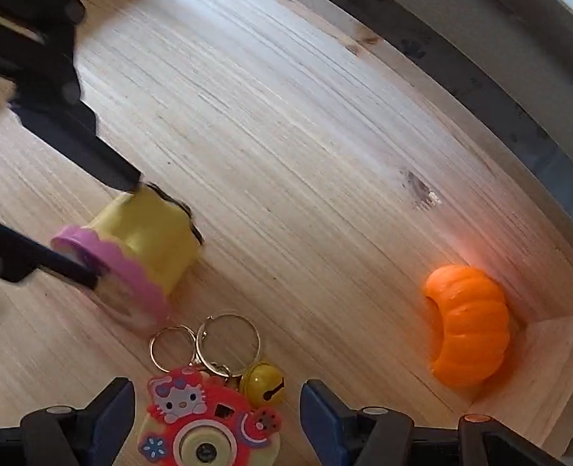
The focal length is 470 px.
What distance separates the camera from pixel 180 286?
206 mm

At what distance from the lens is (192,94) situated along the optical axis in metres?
0.228

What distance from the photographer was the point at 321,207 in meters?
0.222

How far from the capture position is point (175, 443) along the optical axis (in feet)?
0.571

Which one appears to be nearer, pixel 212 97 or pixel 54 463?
pixel 54 463

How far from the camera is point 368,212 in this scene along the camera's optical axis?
225mm

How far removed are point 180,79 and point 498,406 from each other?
8.94 inches

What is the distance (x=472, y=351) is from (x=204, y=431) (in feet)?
0.406

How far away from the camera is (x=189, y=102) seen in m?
0.227

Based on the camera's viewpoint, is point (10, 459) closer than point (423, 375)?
Yes

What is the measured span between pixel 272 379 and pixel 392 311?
68 millimetres

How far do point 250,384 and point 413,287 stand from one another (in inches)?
3.61

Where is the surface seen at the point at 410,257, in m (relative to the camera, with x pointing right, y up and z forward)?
(0.062, -0.011, 0.223)

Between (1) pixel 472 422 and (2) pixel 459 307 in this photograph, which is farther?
(2) pixel 459 307

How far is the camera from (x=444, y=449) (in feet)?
0.272

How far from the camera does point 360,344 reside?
0.690ft

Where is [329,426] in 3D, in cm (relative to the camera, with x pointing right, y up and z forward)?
(1.1, -4.3, 9.7)

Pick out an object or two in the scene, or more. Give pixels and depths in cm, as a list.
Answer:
- pumpkin [470, 324]: 19.5 cm
